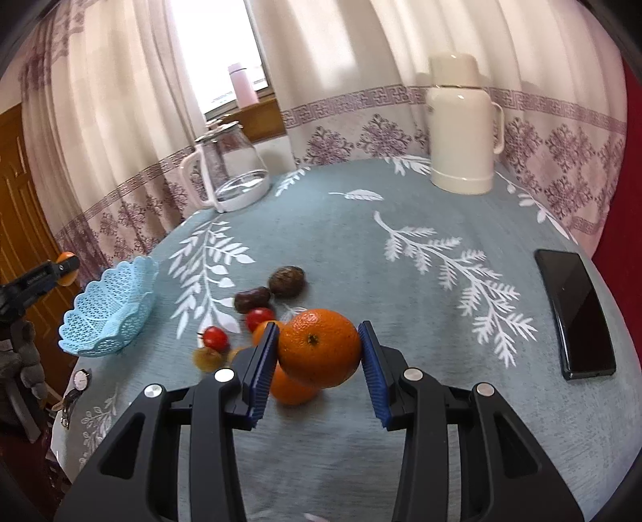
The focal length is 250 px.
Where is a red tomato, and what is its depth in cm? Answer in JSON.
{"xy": [255, 316], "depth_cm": 22.9}
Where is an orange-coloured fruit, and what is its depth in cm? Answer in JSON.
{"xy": [319, 345], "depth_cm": 10.2}
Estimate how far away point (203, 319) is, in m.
0.276
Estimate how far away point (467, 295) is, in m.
0.208
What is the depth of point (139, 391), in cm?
19.7
